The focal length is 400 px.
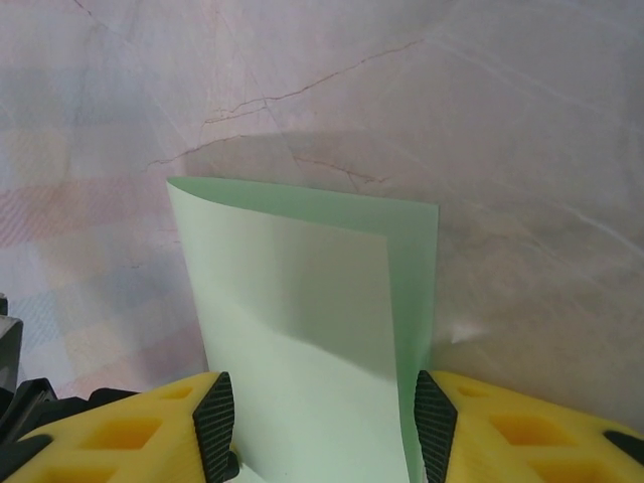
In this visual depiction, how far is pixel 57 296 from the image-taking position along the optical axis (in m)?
0.32

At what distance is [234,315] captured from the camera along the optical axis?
135 mm

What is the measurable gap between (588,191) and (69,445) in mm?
91

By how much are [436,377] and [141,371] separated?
203 millimetres

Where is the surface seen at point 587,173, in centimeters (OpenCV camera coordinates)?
(4.2, -1.1, 6.1)

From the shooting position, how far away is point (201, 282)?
145 millimetres

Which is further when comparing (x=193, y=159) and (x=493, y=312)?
(x=193, y=159)

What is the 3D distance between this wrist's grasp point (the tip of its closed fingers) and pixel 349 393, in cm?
1.7

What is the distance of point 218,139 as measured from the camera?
0.12 meters

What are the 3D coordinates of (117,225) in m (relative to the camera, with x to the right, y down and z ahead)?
(-0.099, -0.008, 0.195)

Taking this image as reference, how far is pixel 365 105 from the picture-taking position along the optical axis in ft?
0.28

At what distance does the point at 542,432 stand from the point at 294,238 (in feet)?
0.21

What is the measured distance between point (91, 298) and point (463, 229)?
0.845 ft

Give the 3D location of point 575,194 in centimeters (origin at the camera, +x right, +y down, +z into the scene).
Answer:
(4.2, -0.8, 6.3)

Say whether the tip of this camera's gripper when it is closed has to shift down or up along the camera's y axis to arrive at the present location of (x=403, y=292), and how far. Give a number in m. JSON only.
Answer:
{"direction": "up", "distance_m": 0.024}

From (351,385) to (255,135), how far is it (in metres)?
0.07

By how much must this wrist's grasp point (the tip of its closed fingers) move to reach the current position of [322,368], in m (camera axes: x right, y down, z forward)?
(0.000, 0.000, 0.018)

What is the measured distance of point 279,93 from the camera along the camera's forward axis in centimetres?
10.0

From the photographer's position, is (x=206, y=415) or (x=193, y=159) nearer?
(x=206, y=415)

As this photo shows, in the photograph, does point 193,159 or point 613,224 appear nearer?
point 613,224

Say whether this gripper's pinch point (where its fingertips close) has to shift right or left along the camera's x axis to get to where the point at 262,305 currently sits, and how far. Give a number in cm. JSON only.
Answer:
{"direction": "left", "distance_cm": 1.8}

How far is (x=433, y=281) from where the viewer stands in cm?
8.5

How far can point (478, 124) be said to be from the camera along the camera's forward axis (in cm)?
7.0

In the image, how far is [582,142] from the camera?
61 mm

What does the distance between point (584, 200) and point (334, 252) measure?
0.165 ft
